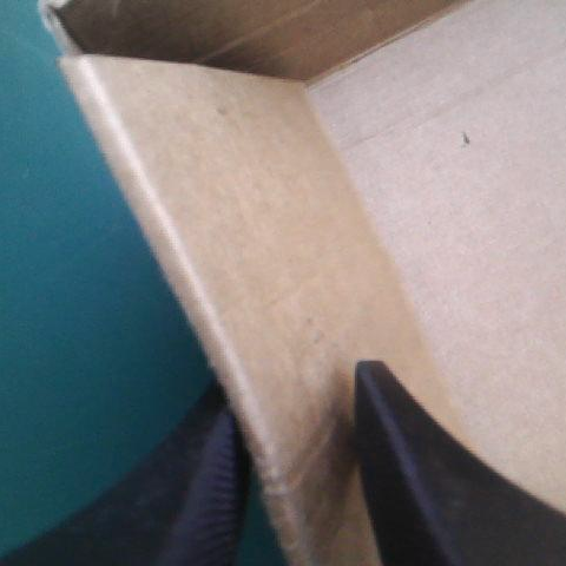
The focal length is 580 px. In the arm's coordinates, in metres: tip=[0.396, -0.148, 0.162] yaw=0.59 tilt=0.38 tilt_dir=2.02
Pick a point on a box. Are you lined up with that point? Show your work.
Box: at (427, 188)
Where the gripper would land: (303, 407)
Gap right in the image ~ 0.045 m
Gap up in the image ~ 0.053 m
Image right, in the arm's axes = (cos(yaw), sin(yaw)) = (cos(0.59), sin(0.59)) = (0.831, 0.556)
Image up, in the arm's axes = (-sin(yaw), cos(yaw)) = (-0.556, 0.831)
Move = gap right * image right + gap up * image up = 0.045 * (0.831, 0.556) + 0.053 * (-0.556, 0.831) = (0.008, 0.069) m
New position = tip + move = (0.396, -0.148) + (0.008, 0.069) = (0.404, -0.079) m
Length of the move = sqrt(0.008**2 + 0.069**2) = 0.069 m
Lined up (within 0.02 m)? 0.069 >= 0.02, so no
